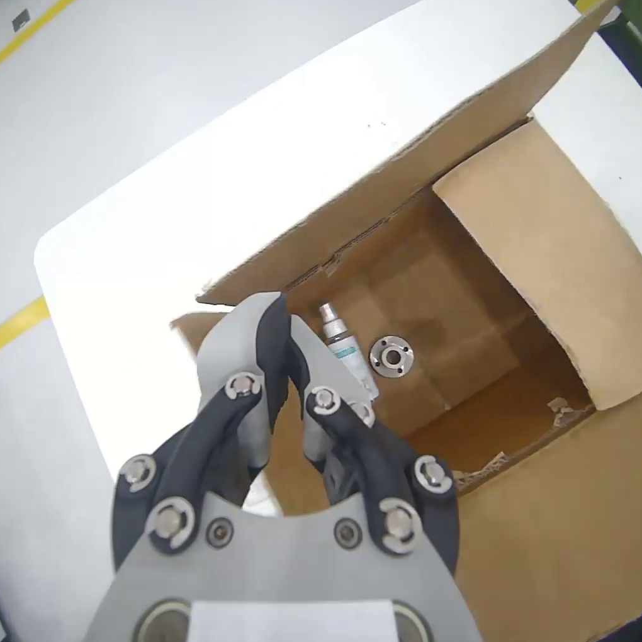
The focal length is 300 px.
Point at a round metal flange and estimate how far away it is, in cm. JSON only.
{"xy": [391, 355], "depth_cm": 40.2}
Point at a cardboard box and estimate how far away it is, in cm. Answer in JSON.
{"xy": [553, 547], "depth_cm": 19.9}
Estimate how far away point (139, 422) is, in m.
0.459
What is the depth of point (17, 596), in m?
1.171
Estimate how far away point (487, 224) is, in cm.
24.6
